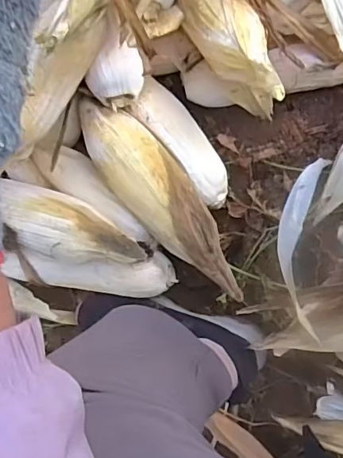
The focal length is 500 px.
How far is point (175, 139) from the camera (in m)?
0.58
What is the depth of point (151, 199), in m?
0.56
